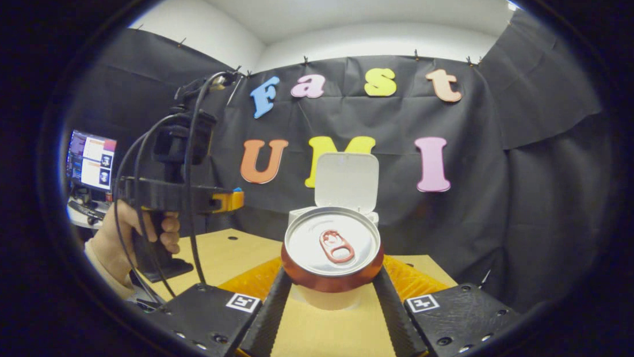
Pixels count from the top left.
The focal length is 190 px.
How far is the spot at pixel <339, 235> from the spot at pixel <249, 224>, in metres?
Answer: 1.058
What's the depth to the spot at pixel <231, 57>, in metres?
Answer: 1.332
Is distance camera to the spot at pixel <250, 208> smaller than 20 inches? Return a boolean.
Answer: False
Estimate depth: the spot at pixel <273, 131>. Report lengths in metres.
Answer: 1.070
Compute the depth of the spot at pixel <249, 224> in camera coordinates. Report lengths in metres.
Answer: 1.033
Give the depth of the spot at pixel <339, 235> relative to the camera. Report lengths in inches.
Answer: 4.0
